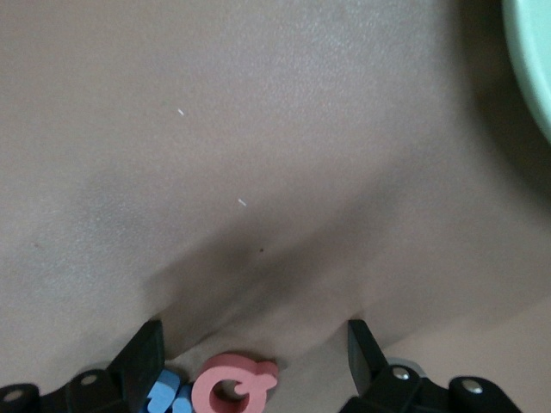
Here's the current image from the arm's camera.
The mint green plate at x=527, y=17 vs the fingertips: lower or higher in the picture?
higher

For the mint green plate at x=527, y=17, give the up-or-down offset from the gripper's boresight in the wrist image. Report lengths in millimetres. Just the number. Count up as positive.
123

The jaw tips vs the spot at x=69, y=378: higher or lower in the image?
higher

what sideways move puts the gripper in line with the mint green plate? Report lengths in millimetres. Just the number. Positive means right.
85

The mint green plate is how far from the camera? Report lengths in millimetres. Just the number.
99

